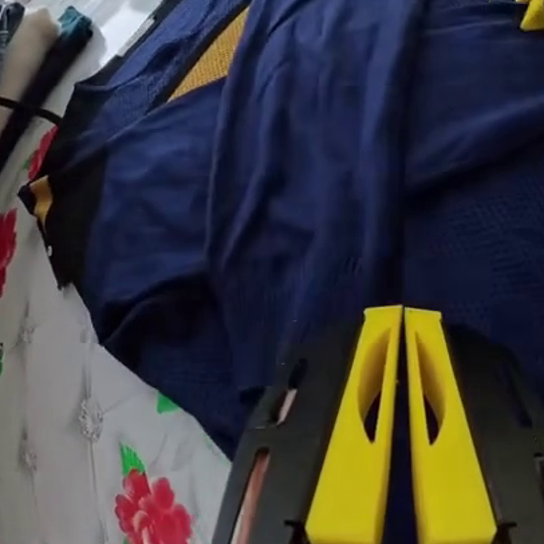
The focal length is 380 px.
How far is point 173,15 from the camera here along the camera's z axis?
547mm

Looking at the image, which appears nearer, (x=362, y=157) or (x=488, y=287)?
(x=488, y=287)

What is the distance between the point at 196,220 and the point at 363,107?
0.563 ft

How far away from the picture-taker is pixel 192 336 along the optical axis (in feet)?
1.031

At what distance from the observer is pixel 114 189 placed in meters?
0.423

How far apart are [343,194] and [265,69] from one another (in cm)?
18.7

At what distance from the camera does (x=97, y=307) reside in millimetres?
371

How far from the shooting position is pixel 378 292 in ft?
0.808

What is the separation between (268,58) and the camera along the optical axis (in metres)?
0.375

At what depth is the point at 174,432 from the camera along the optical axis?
315 millimetres

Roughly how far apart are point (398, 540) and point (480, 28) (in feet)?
1.415

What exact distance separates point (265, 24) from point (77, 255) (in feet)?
1.086

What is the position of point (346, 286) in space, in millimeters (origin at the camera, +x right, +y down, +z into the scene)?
(51, 9, 261)

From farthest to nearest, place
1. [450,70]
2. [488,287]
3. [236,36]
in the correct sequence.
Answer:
[236,36]
[450,70]
[488,287]

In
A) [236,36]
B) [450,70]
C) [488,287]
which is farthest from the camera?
[236,36]

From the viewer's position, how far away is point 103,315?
339 mm

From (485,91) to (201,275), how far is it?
0.892 feet

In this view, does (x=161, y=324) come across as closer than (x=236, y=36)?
Yes

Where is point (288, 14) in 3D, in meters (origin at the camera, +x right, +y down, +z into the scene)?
(-0.003, -0.300, 0.397)

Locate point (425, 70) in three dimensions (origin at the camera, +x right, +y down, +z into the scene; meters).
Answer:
(0.119, -0.180, 0.286)

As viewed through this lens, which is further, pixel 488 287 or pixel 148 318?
pixel 148 318

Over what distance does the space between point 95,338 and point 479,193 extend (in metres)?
0.388

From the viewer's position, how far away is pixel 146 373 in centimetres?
32.9
